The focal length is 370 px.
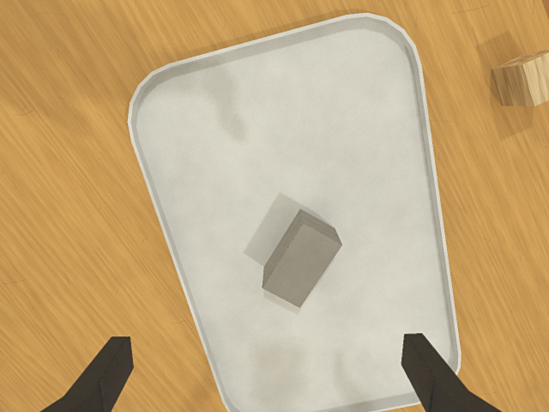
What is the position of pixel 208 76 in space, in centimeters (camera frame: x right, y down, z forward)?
(-4.5, -8.8, 25.3)

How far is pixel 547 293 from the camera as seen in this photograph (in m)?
0.298

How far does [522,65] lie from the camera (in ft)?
0.722

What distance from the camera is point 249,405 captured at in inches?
12.84

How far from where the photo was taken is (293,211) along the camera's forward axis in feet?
0.913

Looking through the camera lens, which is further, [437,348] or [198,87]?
[437,348]

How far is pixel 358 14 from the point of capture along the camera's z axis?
0.768ft

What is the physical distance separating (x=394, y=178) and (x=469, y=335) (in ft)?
0.497

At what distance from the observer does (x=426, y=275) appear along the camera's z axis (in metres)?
0.291

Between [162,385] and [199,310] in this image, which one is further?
[162,385]

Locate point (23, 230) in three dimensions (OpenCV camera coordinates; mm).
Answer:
(-193, 19, 287)

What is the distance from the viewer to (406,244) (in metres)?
0.284

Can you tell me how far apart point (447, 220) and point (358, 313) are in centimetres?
10.1

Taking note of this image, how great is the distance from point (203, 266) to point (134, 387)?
0.442 ft

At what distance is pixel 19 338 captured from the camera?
313mm

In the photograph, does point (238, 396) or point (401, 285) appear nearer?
point (401, 285)

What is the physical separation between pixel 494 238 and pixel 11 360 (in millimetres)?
410

